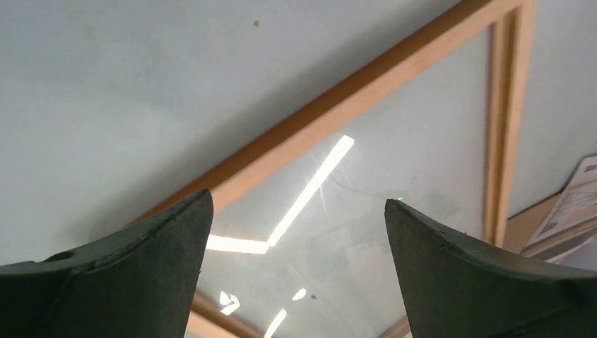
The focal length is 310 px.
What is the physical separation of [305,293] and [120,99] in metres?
0.244

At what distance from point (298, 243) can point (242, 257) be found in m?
0.050

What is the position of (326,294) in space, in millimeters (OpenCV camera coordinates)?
(30, 134, 324)

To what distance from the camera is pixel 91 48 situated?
5.11 inches

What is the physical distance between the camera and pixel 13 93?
0.126 metres

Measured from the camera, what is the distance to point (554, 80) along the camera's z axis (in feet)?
0.995

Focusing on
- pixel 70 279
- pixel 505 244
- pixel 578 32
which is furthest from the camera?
pixel 505 244

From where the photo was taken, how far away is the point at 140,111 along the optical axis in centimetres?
15.1

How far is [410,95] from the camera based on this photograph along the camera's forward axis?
0.226 meters

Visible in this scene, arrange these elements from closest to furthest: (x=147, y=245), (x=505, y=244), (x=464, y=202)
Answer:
(x=147, y=245) < (x=464, y=202) < (x=505, y=244)

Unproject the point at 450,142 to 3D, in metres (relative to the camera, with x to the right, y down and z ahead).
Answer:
(0.141, -0.024, 0.280)

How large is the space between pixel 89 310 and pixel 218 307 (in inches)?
8.31

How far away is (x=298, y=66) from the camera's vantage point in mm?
175

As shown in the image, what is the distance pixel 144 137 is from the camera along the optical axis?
0.520 feet

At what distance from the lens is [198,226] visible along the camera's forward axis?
0.429 feet

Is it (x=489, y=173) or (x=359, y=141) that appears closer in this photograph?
(x=359, y=141)

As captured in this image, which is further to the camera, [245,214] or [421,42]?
[245,214]

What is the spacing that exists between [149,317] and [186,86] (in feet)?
0.355

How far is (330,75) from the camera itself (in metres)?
0.188

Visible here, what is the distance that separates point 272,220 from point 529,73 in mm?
270

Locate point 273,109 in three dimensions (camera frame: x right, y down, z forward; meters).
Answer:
(-0.015, -0.036, 0.182)

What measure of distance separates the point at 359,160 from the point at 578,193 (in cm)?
52.8

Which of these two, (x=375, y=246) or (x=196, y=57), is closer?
(x=196, y=57)
